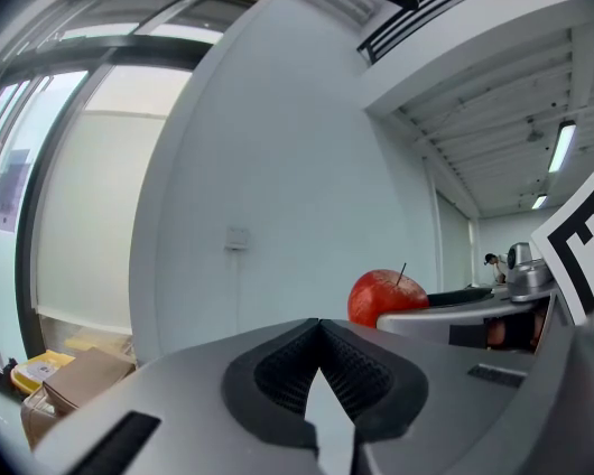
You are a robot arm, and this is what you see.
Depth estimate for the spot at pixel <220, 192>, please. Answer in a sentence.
From the viewpoint of this photo, the spot at pixel <220, 192> is 595 millimeters away.
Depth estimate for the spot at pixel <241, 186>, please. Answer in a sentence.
From the viewpoint of this photo, the spot at pixel <241, 186> is 632 millimeters away.
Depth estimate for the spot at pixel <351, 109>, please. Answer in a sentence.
From the viewpoint of this photo, the spot at pixel <351, 109> is 997 millimeters away.
